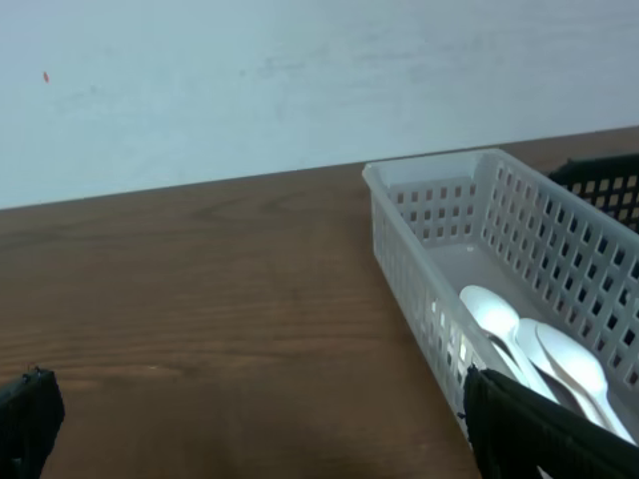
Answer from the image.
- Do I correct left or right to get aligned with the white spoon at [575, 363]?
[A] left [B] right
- [B] right
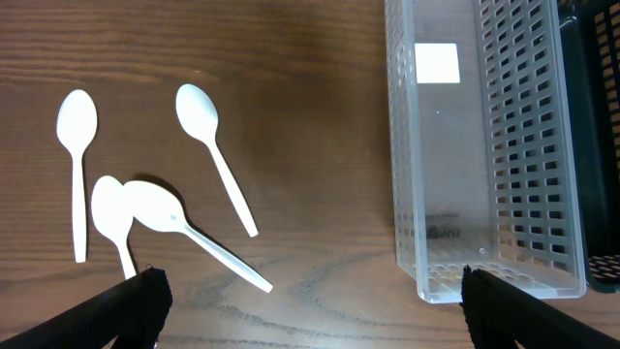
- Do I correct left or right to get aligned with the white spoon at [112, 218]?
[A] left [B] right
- [A] left
